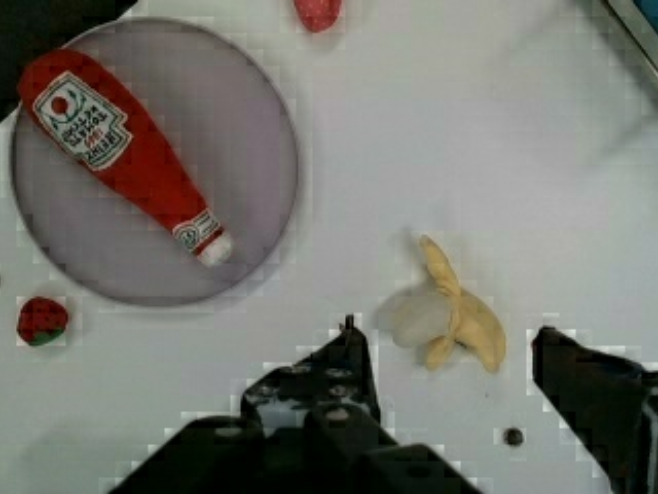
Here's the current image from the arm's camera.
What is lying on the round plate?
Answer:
A red ketchup bottle
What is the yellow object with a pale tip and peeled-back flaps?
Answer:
A toy peeled banana
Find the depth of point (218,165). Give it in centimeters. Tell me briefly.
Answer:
56.2 centimeters from the camera.
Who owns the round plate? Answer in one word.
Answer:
Unknown
